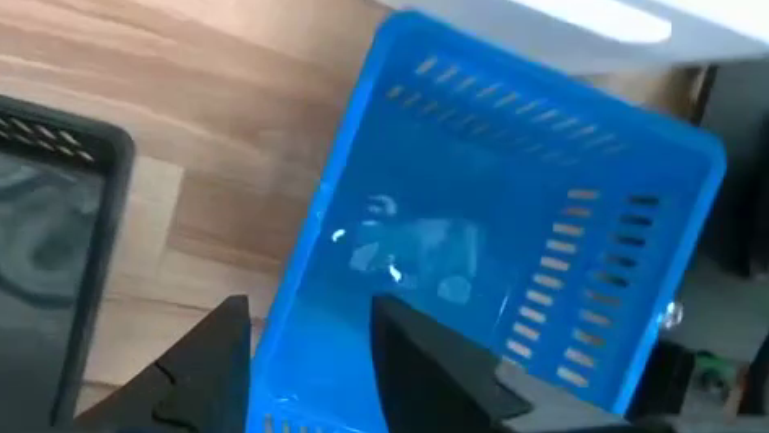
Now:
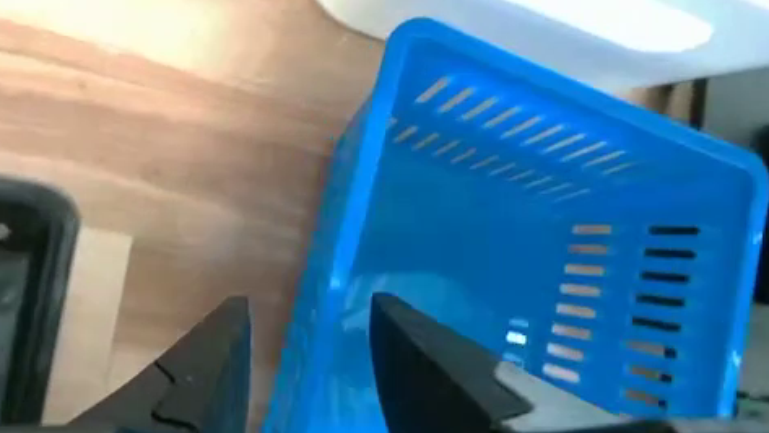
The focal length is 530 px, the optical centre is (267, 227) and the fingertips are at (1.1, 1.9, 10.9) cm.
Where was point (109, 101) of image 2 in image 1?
[175, 59]
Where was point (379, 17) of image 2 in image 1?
out of view
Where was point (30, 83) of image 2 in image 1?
[117, 43]
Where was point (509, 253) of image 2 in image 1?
[506, 207]
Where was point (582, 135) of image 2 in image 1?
[557, 112]
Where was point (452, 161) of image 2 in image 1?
[455, 126]
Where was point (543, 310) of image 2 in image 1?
[530, 258]
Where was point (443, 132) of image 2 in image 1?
[440, 101]
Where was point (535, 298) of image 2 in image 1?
[524, 247]
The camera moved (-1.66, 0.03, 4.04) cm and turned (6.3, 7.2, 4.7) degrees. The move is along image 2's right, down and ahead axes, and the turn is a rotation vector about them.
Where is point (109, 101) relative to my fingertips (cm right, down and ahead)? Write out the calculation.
In image 1: (175, 59)
Lens distortion: small
Corrected for the turn = (175, 59) rotated by (-6.3, -7.2, -4.7) degrees = (97, 128)
Disparity in y = 128 − 101 = 27 px
Pixels from centre = 128 − 227 = -99 px
Depth = (focal length × move down − pixels from centre × move ahead) ÷ disparity = (530 × 0.03 − (-99) × 4.04) ÷ 27 = (15.9 − (-399.96)) ÷ 27 = 415.86 ÷ 27 = 15.4 cm
Right of the camera = (x − centre x) × depth ÷ focal length = (109 − 267) × 15.4 ÷ 530 = -4.6 cm
Down from the camera = (y − centre y) × depth ÷ focal length = (101 − 227) × 15.4 ÷ 530 = -3.7 cm
Offset = (right, down, depth) − fingertips = (-4.6, -3.7, 15.4) − (1.1, 1.9, 10.9) = (-5.7, -5.6, 4.5) cm
Is that point where the fingertips would close? no
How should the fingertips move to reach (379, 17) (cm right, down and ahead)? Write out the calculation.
In image 1: out of view, so can't triangulate
Estimated depth ≈ 16.2 cm
Right of the camera = (x − centre x) × depth ÷ focal length = (379 − 267) × 16.2 ÷ 530 = 3.4 cm
Down from the camera = (y − centre y) × depth ÷ focal length = (17 − 227) × 16.2 ÷ 530 = -6.4 cm
Offset = (right, down, depth) − fingertips = (3.4, -6.4, 16.2) − (1.1, 1.9, 10.9) = (2.3, -8.3, 5.3) cm
Is that point where the fingertips would close? no
